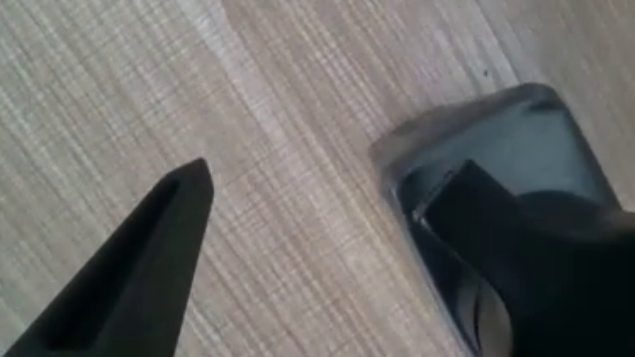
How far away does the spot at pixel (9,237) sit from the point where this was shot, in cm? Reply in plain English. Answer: The distance from the camera to the spot at pixel (9,237) is 18.4 centimeters.
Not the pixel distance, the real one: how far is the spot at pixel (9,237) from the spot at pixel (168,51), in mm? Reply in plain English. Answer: The spot at pixel (168,51) lies at a distance from the spot at pixel (9,237) of about 76 millimeters.
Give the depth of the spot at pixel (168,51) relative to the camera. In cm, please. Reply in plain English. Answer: The distance between the lens and the spot at pixel (168,51) is 17.9 centimeters.
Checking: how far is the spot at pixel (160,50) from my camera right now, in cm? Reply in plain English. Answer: Looking through the camera, the spot at pixel (160,50) is about 17.9 centimeters away.
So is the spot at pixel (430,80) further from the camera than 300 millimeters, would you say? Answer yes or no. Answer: No
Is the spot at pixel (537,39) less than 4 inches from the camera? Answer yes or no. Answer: No
